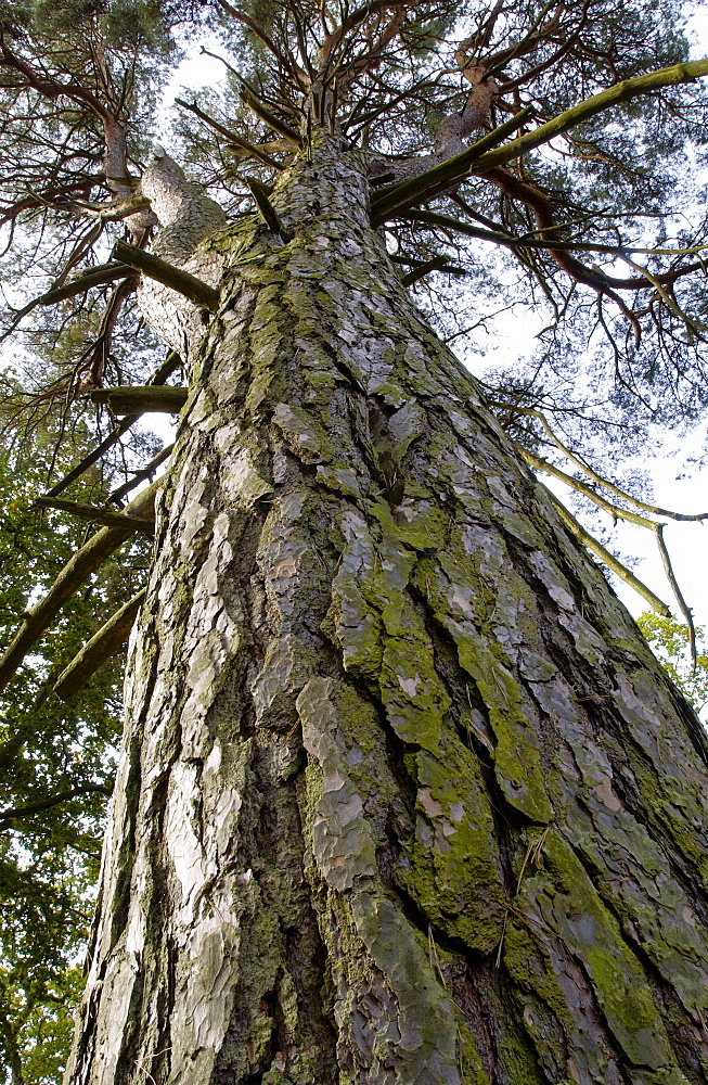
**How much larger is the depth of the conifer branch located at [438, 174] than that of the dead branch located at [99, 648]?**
20.0 inches

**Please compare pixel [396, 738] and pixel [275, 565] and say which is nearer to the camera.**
pixel [396, 738]

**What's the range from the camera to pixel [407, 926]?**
33.4 inches

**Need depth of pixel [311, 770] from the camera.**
37.0 inches

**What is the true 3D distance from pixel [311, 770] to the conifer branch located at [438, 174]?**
75.7 inches

